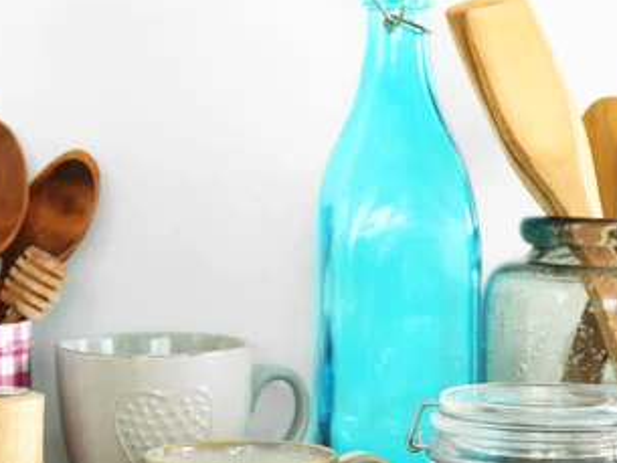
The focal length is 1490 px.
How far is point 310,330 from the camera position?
1.04 meters

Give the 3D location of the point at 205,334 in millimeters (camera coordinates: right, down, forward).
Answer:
(-68, 68, 977)

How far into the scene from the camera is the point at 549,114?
93cm

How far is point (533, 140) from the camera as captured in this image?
3.02ft

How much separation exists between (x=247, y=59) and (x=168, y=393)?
0.27 m

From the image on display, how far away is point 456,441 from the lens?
0.84 metres

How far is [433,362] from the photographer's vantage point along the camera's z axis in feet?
3.18

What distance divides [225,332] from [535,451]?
29cm

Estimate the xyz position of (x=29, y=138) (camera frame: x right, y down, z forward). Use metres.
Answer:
(-0.19, -0.06, 1.02)

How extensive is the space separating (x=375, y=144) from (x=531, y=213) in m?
0.14

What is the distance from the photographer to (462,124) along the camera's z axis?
1.05m

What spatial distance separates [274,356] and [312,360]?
27 mm

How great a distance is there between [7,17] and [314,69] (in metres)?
0.22

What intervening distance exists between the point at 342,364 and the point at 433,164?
0.47 feet

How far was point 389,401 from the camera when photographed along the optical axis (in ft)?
3.16

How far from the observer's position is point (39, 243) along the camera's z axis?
99cm

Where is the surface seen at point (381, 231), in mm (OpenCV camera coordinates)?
(47, 0, 963)

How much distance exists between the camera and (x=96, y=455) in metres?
0.90
